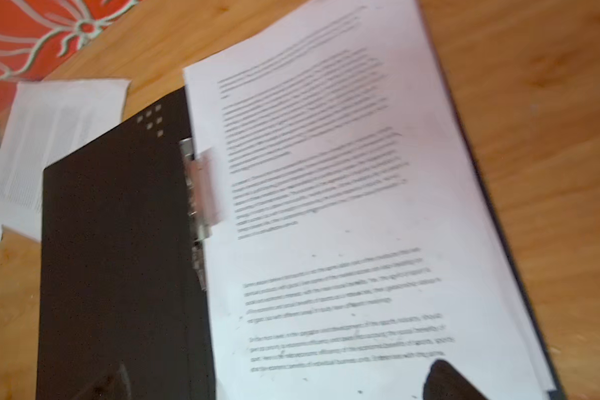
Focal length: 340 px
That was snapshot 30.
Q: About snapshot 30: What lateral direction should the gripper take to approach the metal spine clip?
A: Left.
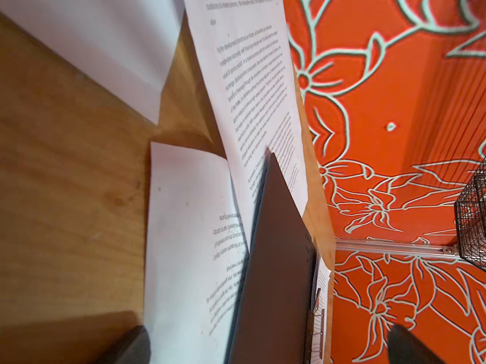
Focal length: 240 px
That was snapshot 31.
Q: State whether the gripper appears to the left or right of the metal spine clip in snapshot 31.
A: Left.
